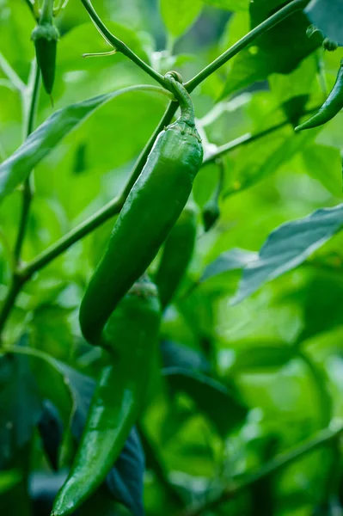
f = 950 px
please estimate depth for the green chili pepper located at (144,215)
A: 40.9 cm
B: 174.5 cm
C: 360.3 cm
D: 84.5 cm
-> A
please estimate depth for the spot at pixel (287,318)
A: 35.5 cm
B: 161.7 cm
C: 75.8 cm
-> C
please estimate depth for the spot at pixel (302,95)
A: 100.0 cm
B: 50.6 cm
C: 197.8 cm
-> B
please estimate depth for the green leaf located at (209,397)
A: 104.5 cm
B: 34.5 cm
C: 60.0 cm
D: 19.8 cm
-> C
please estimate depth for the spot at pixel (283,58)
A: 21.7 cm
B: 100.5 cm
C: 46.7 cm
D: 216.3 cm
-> C
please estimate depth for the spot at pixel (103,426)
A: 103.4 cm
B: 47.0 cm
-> B
